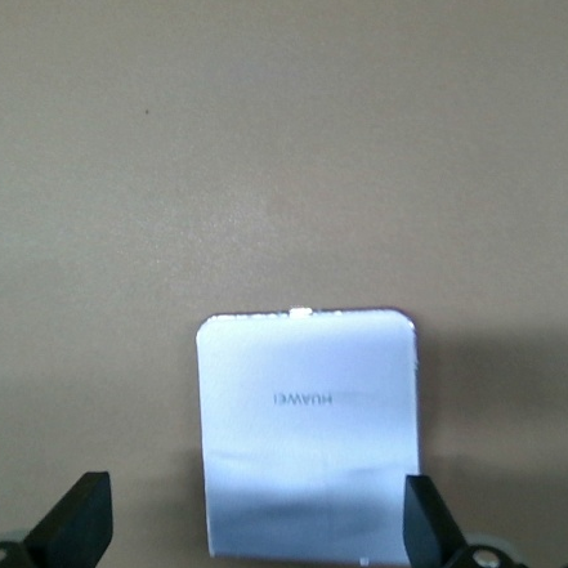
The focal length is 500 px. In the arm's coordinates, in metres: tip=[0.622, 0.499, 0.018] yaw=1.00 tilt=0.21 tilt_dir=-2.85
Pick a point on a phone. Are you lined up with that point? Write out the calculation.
Phone: pixel (308, 433)
Going straight down, the gripper lands at: (264, 484)
Error right in the image ≈ 0.015 m
Error up in the image ≈ 0.018 m
Image right, in the arm's axes = (cos(yaw), sin(yaw)) = (cos(1.00), sin(1.00)) = (0.540, 0.841)
Image up, in the arm's axes = (-sin(yaw), cos(yaw)) = (-0.841, 0.540)
Move = error right × image right + error up × image up = 0.015 × (0.540, 0.841) + 0.018 × (-0.841, 0.540) = (-0.007, 0.022) m
New position = tip + move = (0.622, 0.499) + (-0.007, 0.022) = (0.615, 0.521) m
Length of the move = √((-0.007)² + 0.022²) = 0.023 m
Lined up (within 0.02 m)? 0.023 ≥ 0.02, so no
